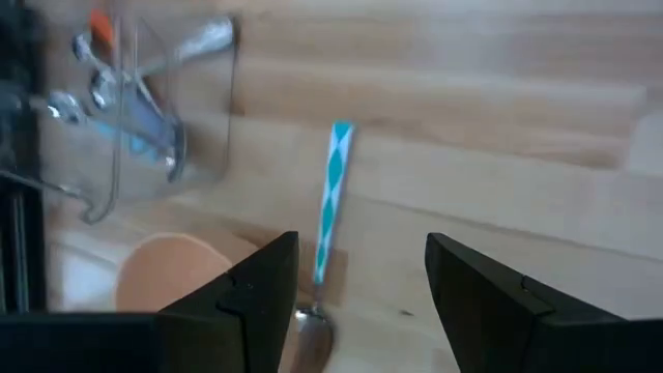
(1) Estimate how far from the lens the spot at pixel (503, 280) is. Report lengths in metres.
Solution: 0.072 m
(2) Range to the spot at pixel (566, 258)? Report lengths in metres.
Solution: 0.196 m
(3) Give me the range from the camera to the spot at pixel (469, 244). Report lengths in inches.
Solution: 8.5 in
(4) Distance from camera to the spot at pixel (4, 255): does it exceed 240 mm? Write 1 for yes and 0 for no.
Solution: 1
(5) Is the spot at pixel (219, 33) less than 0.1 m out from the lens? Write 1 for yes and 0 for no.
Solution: 0
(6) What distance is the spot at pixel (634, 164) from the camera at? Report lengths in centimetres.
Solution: 17.8 cm
